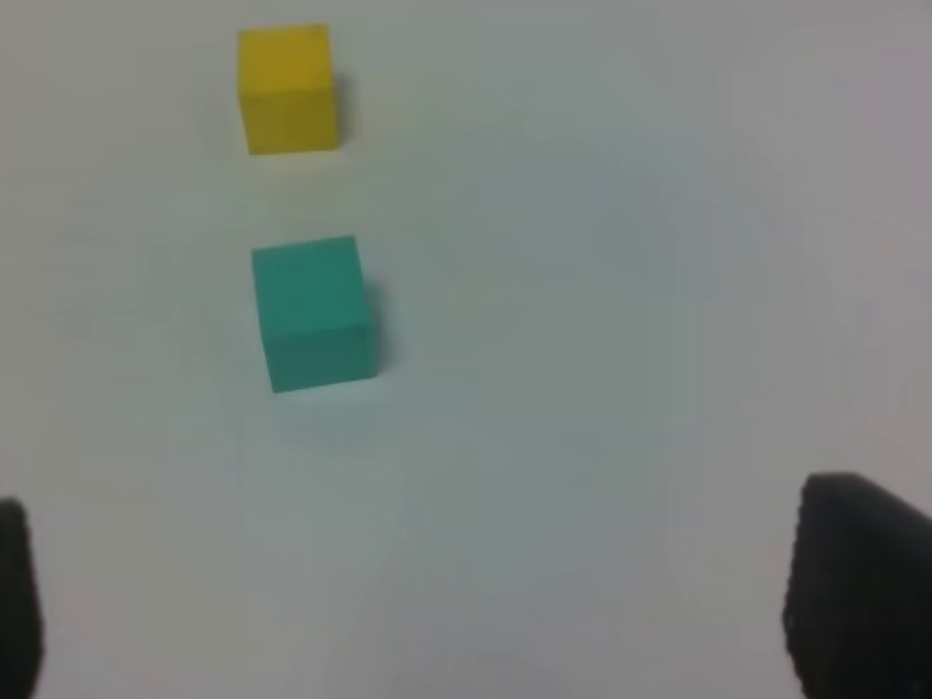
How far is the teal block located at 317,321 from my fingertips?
10 inches
